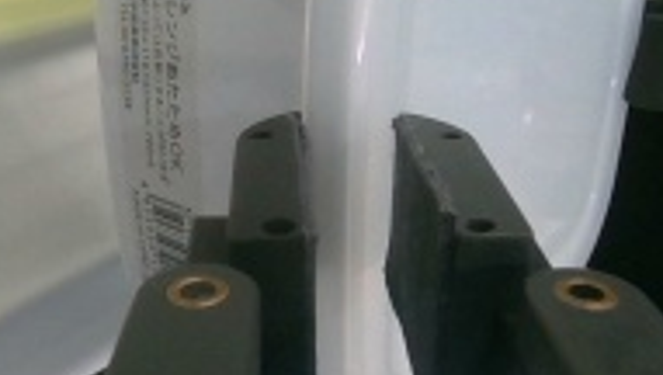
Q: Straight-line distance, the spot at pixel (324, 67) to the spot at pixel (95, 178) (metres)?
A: 0.329 m
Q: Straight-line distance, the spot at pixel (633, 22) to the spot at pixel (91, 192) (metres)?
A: 0.301 m
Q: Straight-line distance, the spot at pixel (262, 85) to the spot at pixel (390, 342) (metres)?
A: 0.051 m
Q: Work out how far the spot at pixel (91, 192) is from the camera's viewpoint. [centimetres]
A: 40.7 cm
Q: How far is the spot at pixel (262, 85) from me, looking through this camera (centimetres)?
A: 13.5 cm
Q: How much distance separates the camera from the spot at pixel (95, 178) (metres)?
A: 0.415 m
